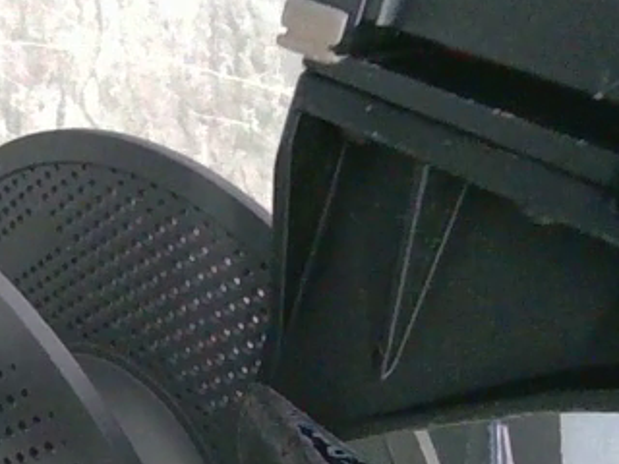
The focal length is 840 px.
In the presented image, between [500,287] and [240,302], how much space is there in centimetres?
6.0

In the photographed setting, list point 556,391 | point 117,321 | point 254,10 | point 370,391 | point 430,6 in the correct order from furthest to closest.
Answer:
point 254,10 → point 117,321 → point 370,391 → point 556,391 → point 430,6

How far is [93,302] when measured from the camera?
0.652 feet

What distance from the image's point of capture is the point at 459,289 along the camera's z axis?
14.1 centimetres

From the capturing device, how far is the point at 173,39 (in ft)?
1.294

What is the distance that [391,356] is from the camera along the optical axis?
0.150 meters

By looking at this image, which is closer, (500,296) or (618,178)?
(618,178)

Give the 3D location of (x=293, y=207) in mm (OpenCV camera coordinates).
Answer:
(-3, -4, 144)

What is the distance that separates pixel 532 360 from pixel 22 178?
0.132 m

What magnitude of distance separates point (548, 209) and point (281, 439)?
1.75 inches

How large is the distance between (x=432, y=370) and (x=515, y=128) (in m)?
0.049

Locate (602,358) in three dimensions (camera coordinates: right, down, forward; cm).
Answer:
(4.1, 1.8, 13.0)

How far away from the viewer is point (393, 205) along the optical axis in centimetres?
14.3

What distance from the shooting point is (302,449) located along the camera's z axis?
0.356ft

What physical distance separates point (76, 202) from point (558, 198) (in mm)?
120

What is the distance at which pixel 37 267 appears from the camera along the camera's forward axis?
0.681ft

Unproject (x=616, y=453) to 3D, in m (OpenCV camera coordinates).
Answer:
(0.179, 0.134, 0.542)

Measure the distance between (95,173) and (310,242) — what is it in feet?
0.217

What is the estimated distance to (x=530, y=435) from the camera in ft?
1.618

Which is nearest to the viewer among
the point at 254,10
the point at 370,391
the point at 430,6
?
the point at 430,6

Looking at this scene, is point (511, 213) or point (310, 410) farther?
point (310, 410)

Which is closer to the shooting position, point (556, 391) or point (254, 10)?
point (556, 391)

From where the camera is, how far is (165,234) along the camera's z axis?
0.607 feet
